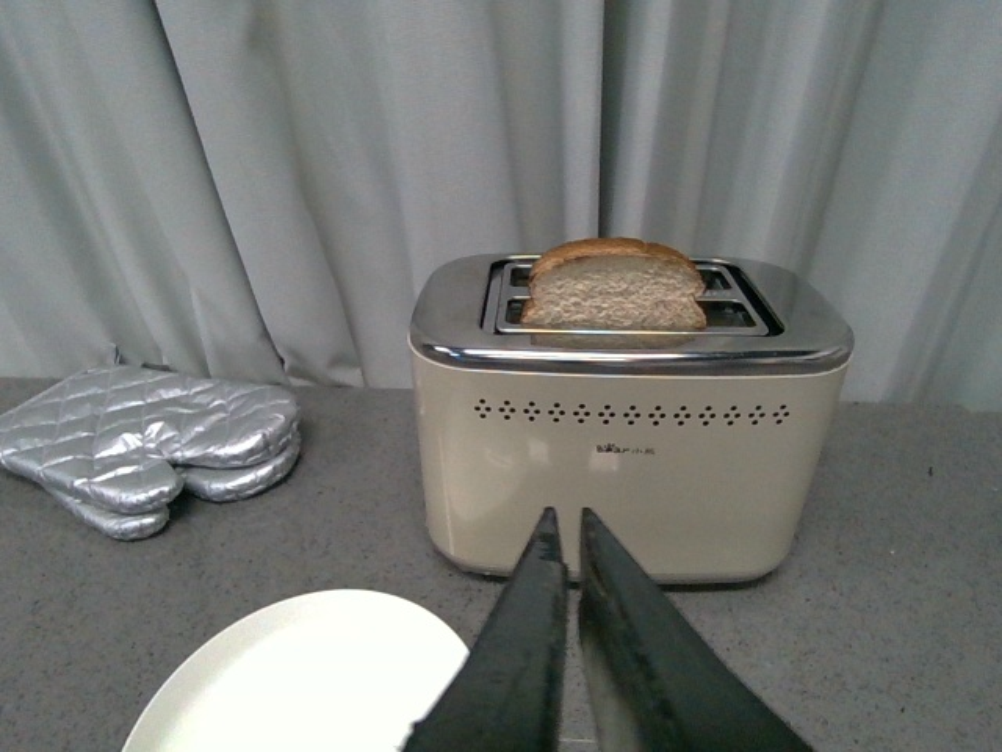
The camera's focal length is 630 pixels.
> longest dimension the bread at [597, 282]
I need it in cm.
9.4 cm
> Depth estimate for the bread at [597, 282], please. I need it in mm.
339 mm
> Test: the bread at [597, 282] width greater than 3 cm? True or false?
true
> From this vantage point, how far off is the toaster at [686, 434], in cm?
34.1 cm
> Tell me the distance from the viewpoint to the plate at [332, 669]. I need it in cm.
36.2 cm
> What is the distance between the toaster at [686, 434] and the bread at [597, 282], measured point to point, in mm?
96 mm
